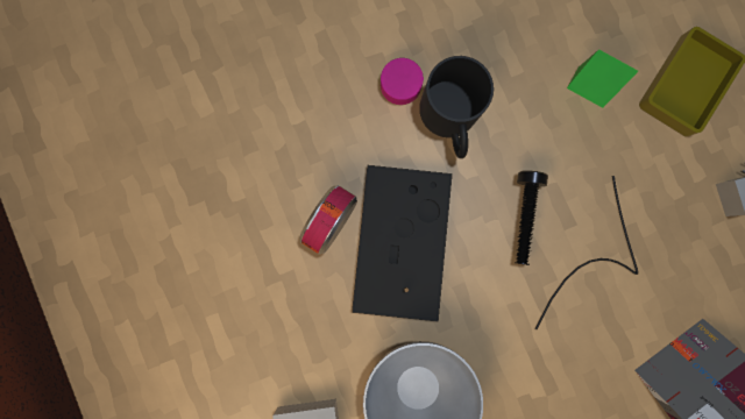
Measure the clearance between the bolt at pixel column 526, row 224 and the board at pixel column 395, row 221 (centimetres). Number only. 8.4
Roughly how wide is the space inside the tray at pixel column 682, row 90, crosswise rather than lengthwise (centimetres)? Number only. 7.2
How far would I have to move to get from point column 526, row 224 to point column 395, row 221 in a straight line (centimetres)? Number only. 16.8
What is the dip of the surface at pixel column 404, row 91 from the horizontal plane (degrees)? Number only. 1
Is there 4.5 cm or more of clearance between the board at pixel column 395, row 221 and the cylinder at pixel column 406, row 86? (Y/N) Y
